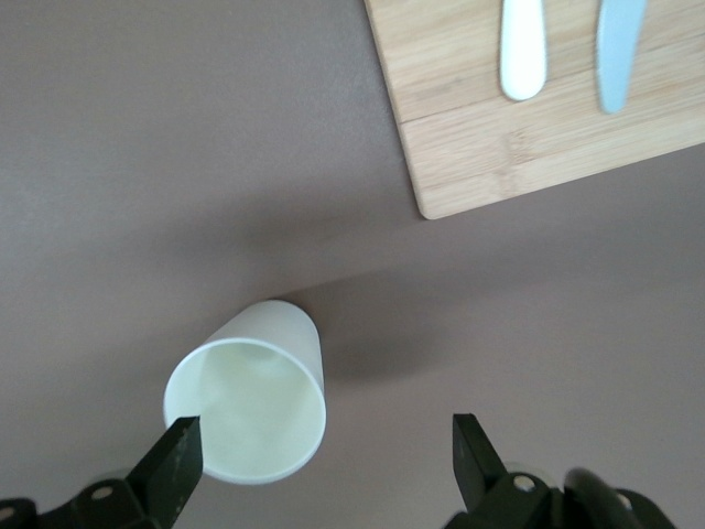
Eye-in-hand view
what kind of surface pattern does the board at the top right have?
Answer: It has a light wood grain with visible strips and streaks.
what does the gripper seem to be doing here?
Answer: Reaching for the white cup
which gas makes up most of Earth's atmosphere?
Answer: Nitrogen
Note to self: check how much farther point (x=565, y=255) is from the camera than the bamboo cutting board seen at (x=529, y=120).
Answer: 3.4 cm.
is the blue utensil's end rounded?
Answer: Yes, the visible end of the blue utensil is rounded.
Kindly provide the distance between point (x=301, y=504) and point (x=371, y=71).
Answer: 29.2 cm.
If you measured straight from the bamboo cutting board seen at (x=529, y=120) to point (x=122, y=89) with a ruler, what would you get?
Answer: 22.3 cm.
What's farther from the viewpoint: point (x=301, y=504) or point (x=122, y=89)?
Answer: Point (x=301, y=504).
